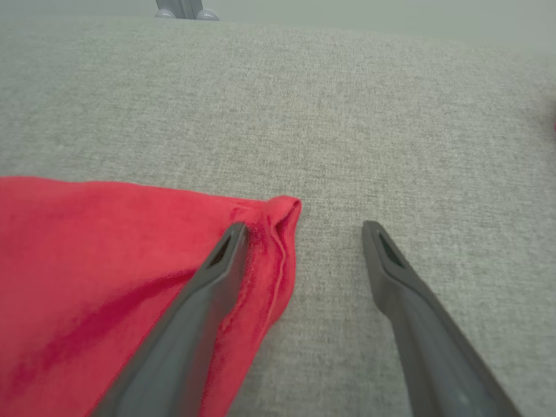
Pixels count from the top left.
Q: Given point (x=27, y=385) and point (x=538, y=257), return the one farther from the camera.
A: Point (x=538, y=257)
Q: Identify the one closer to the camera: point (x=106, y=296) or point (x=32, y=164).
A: Point (x=106, y=296)
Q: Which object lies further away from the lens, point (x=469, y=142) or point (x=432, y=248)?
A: Point (x=469, y=142)
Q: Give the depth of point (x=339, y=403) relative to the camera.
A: 3.1 inches
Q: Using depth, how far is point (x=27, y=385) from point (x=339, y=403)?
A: 3.4 inches
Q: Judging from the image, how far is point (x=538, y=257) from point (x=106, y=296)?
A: 6.0 inches
